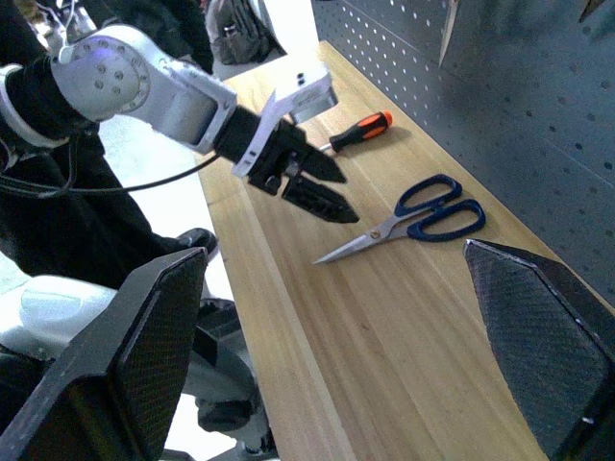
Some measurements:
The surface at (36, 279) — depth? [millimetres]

391 millimetres

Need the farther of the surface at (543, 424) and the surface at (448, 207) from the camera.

The surface at (448, 207)

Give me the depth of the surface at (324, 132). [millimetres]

521 millimetres

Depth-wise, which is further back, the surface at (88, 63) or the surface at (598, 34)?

The surface at (88, 63)

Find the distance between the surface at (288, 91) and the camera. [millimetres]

305 millimetres

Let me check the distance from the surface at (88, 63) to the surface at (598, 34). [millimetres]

338 millimetres

